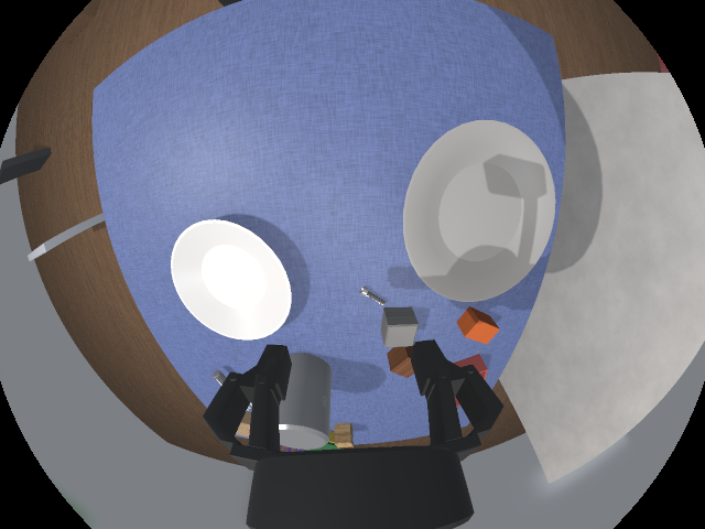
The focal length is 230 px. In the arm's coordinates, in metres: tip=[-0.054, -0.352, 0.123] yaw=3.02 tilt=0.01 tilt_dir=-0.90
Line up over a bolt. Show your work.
Bolt: at (371, 295)
Where the gripper would land: (347, 262)
Error right in the picture ≈ 0.024 m
Error up in the picture ≈ -0.035 m
Picture right, in the arm's axes = (cos(yaw), sin(yaw)) = (cos(3.02), sin(3.02)) = (-0.993, 0.121)
Picture up, in the arm's axes = (-sin(yaw), cos(yaw)) = (-0.121, -0.993)
Move = error right × picture right + error up × picture up = 0.024 × (-0.993, 0.121) + (-0.035) × (-0.121, -0.993) = (-0.020, 0.038) m
Target = tip + move = (-0.054, -0.352) + (-0.020, 0.038) = (-0.074, -0.314) m
Length of the move = √((-0.020)² + 0.038²) = 0.043 m
Lined up before moving (within 0.02 m)? 0.043 ≥ 0.02, so no
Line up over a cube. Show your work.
Cube: at (399, 326)
Where the gripper would land: (347, 262)
Error right in the picture ≈ 0.050 m
Error up in the picture ≈ -0.057 m
Picture right, in the arm's axes = (cos(yaw), sin(yaw)) = (cos(3.02), sin(3.02)) = (-0.993, 0.121)
Picture up, in the arm's axes = (-sin(yaw), cos(yaw)) = (-0.121, -0.993)
Move = error right × picture right + error up × picture up = 0.050 × (-0.993, 0.121) + (-0.057) × (-0.121, -0.993) = (-0.043, 0.063) m
Target = tip + move = (-0.054, -0.352) + (-0.043, 0.063) = (-0.097, -0.289) m
Length of the move = √((-0.043)² + 0.063²) = 0.076 m
Lined up before moving (within 0.02 m)? 0.076 ≥ 0.02, so no
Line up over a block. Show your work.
Block: at (401, 360)
Where the gripper would land: (347, 262)
Error right in the picture ≈ 0.062 m
Error up in the picture ≈ -0.116 m
Picture right, in the arm's axes = (cos(yaw), sin(yaw)) = (cos(3.02), sin(3.02)) = (-0.993, 0.121)
Picture up, in the arm's axes = (-sin(yaw), cos(yaw)) = (-0.121, -0.993)
Move = error right × picture right + error up × picture up = 0.062 × (-0.993, 0.121) + (-0.116) × (-0.121, -0.993) = (-0.048, 0.123) m
Target = tip + move = (-0.054, -0.352) + (-0.048, 0.123) = (-0.102, -0.229) m
Length of the move = √((-0.048)² + 0.123²) = 0.132 m
Lined up before moving (within 0.02 m)? 0.132 ≥ 0.02, so no
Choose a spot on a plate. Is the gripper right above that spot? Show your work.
Plate: at (230, 280)
Where the gripper would land: (347, 262)
Error right in the picture ≈ -0.128 m
Error up in the picture ≈ -0.017 m
Picture right, in the arm's axes = (cos(yaw), sin(yaw)) = (cos(3.02), sin(3.02)) = (-0.993, 0.121)
Picture up, in the arm's axes = (-sin(yaw), cos(yaw)) = (-0.121, -0.993)
Move = error right × picture right + error up × picture up = -0.128 × (-0.993, 0.121) + (-0.017) × (-0.121, -0.993) = (0.129, 0.001) m
Target = tip + move = (-0.054, -0.352) + (0.129, 0.001) = (0.075, -0.351) m
Length of the move = √(0.129² + 0.001²) = 0.129 m
Lined up (within 0.02 m)? 0.129 ≥ 0.02, so no
